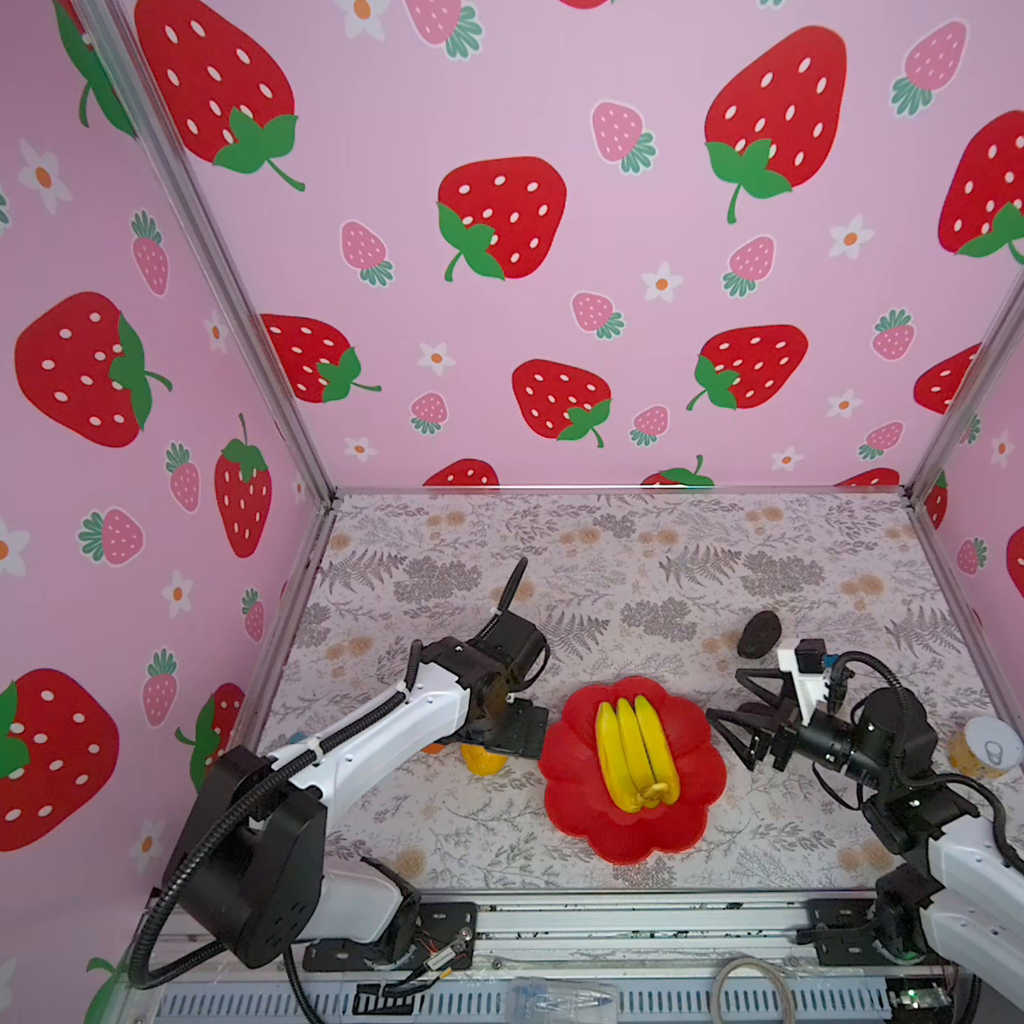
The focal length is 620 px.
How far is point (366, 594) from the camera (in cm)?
109.0
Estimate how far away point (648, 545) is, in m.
1.158
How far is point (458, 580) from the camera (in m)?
1.105
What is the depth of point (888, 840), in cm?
62.4
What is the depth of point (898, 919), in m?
0.657
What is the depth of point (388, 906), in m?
0.631
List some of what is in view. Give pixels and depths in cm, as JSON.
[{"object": "dark avocado", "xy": [760, 632], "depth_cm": 99.5}]
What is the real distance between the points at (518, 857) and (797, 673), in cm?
43.8
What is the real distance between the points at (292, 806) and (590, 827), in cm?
49.9
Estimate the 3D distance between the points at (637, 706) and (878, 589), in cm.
50.2
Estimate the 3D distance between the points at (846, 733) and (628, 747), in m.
0.306
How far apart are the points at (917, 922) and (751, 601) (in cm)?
52.8
